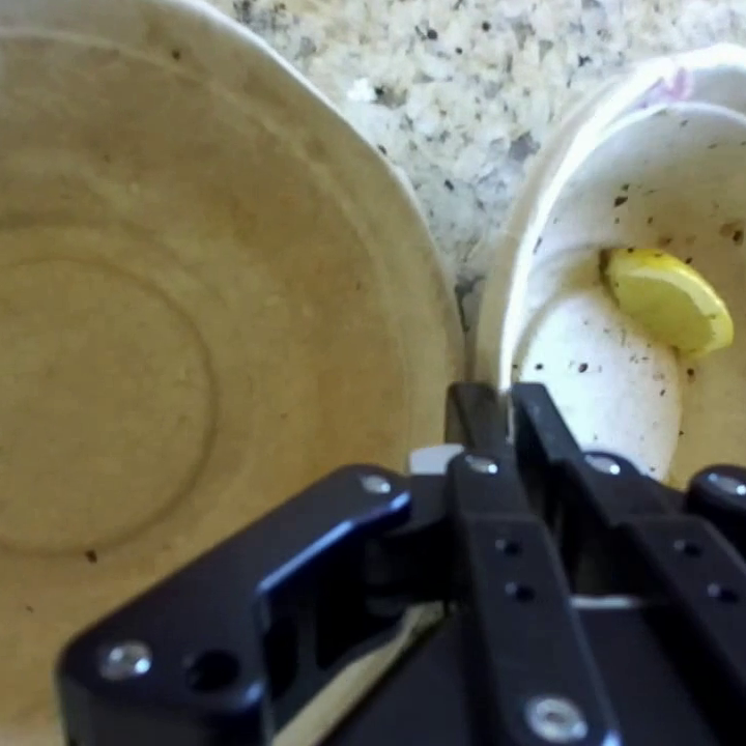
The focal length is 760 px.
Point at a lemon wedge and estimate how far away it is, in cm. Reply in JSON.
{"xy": [675, 303], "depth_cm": 25.5}
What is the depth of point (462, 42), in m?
0.271
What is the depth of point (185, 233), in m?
0.229
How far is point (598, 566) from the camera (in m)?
0.120
